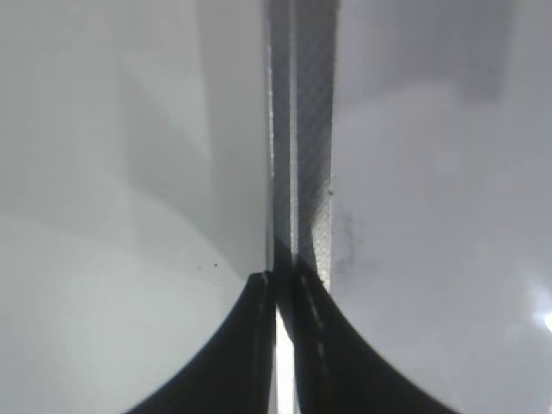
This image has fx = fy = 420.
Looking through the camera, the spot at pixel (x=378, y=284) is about 128 mm away.
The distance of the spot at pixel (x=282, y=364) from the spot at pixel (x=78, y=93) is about 99 mm.
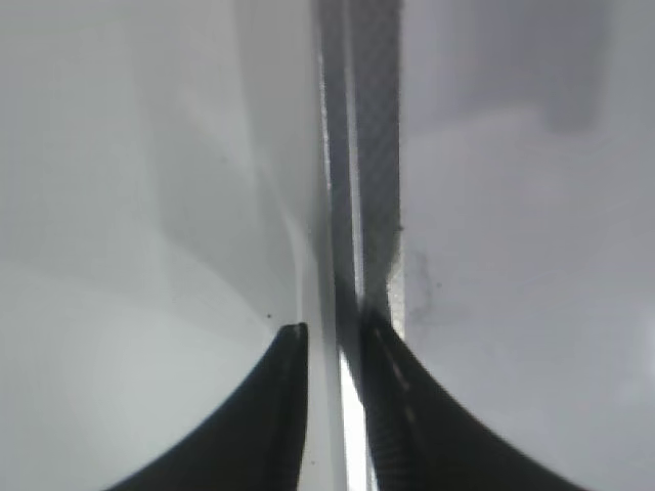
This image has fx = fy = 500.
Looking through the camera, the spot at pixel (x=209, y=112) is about 109 mm away.
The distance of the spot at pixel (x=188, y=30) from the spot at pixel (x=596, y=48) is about 84 mm.
